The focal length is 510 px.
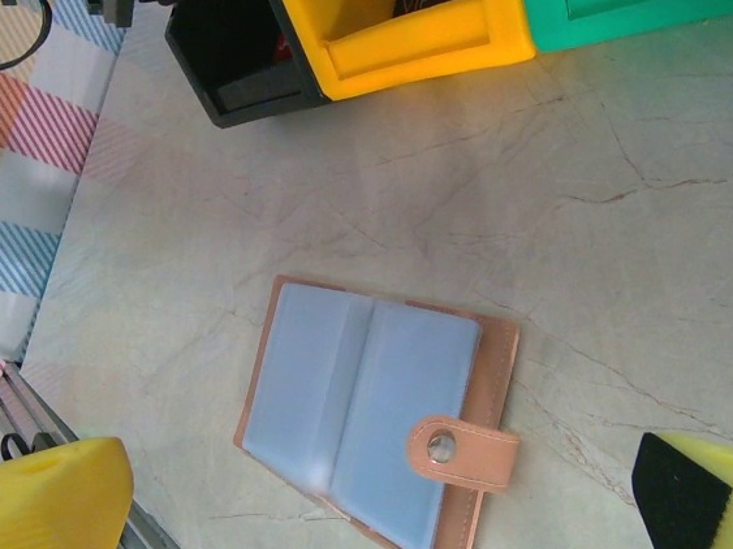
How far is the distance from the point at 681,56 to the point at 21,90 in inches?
28.78

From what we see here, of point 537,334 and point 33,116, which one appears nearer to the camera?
point 537,334

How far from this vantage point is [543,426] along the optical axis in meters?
0.189

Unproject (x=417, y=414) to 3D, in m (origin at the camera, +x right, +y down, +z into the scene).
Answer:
(0.021, 0.058, 0.213)

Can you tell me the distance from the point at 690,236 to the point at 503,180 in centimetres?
8.0

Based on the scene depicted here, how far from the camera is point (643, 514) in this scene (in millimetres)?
91

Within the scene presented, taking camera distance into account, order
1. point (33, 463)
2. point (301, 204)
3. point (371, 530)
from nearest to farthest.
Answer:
point (33, 463)
point (371, 530)
point (301, 204)

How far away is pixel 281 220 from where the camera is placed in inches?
13.06

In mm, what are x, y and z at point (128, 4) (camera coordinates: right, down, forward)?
(-127, -145, 272)

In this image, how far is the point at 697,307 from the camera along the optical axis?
0.539ft

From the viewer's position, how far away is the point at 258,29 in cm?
36.8

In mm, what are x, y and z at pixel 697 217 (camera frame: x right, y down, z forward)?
(112, -19, 170)

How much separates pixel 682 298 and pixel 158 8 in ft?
2.134

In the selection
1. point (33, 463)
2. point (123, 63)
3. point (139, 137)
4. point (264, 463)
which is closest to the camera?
point (33, 463)

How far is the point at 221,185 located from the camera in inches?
15.56

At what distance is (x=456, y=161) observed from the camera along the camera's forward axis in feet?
0.805

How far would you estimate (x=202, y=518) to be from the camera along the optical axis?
0.315 m

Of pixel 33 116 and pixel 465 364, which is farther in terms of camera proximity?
pixel 33 116

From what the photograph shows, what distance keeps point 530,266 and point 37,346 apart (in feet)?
2.020

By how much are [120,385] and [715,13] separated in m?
0.457

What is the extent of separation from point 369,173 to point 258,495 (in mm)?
190

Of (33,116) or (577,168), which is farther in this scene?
(33,116)

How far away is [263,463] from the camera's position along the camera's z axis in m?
0.289
